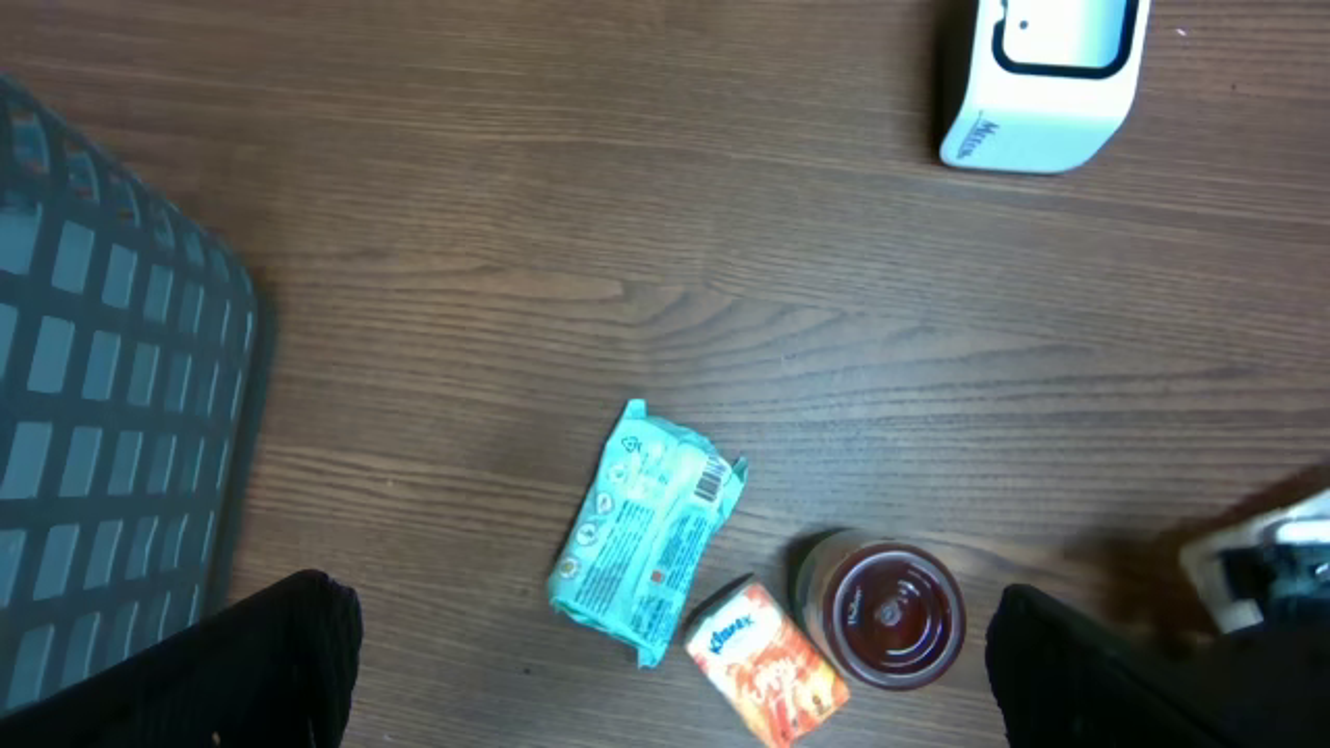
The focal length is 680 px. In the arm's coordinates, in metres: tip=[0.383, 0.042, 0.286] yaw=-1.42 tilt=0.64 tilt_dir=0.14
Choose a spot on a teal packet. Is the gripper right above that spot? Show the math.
Teal packet: at (668, 487)
Where the gripper would land: (660, 531)
Error right in the picture ≈ 0.004 m
Error up in the picture ≈ 0.024 m
Picture right, in the arm's axes = (cos(yaw), sin(yaw)) = (cos(-1.42), sin(-1.42)) = (0.150, -0.989)
Picture up, in the arm's axes = (-sin(yaw), cos(yaw)) = (0.989, 0.150)
Move = error right · picture right + error up · picture up = 0.004 · (0.150, -0.989) + 0.024 · (0.989, 0.150) = (0.024, 0.000) m
Goal = tip + move = (0.383, 0.042) + (0.024, 0.000) = (0.407, 0.042) m
Distance to move = √(0.024² + 0.000²) = 0.024 m
Lined up (within 0.02 m)? 0.024 ≥ 0.02, so no
